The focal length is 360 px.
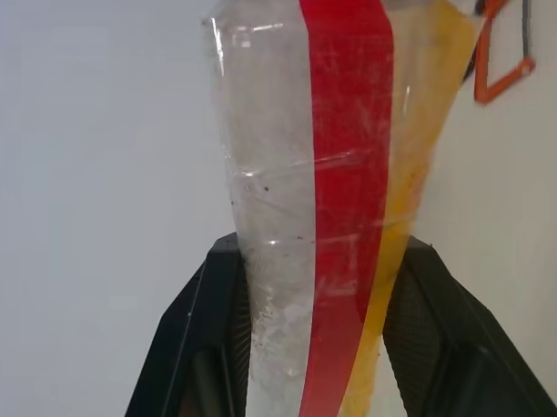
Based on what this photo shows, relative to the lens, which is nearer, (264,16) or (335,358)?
(264,16)

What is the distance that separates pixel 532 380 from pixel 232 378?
0.053 m

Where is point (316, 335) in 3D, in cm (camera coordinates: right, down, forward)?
(0.9, 3.0, 8.3)

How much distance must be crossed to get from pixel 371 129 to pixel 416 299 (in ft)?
0.106

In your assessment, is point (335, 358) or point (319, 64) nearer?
point (319, 64)

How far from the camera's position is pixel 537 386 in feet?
0.193

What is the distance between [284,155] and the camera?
0.224ft

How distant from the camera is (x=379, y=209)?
0.222ft

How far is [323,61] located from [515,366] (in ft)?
0.205

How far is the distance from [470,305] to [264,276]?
4.0cm

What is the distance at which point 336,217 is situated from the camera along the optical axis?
2.71 inches

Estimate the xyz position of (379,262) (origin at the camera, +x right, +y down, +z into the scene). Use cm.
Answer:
(2.0, 1.1, 7.3)

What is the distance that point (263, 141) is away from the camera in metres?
0.069

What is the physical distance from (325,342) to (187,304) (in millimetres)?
35

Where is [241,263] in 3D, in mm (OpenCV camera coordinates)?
(-8, 12, 77)

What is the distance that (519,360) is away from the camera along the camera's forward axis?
62 millimetres

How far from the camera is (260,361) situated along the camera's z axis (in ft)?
0.307

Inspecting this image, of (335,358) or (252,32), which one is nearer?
(252,32)

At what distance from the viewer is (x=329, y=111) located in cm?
6.3

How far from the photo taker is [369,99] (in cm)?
6.2
